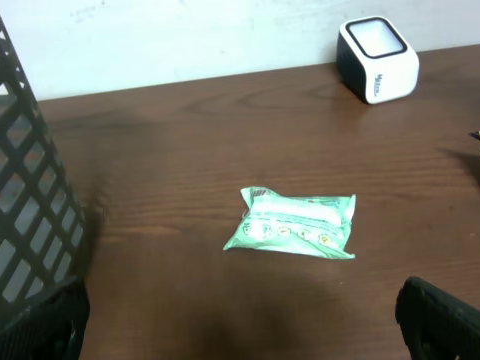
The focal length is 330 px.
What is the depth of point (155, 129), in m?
0.494
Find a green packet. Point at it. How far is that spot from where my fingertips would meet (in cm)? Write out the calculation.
Where the fingertips would meet: pixel (237, 295), depth: about 9.5 cm
Green packet: pixel (296, 225), depth: about 31.9 cm
Ahead = object depth - fingertip depth = 31.9 - 9.5 = 22.4 cm
Right of the fingertips: about 5.6 cm
Down from the fingertips: about 1.0 cm
Straight-line distance = sqrt(ahead^2 + right^2 + down^2) = sqrt(22.4^2 + 5.6^2 + 1.0^2) = 23.1 cm
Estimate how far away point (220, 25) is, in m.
0.540
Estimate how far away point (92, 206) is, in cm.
38.8
